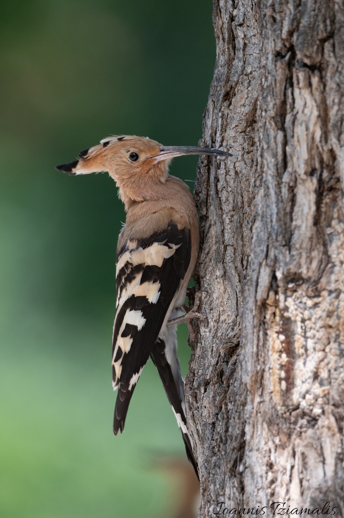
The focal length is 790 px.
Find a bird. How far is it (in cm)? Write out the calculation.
Position in the image: (149, 264)
Endpoints: (141, 137), (195, 471)
Size in pixels = sqrt((195 - 141)^2 + (471 - 137)^2) = 338 px
Physical size ≈ 23.0 cm
Depth = focal length * physical size / size in pixels = 790 * 23.0 / 338 = 53.8 cm
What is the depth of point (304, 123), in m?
0.40
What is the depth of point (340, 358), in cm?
39.1
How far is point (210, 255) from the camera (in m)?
0.50
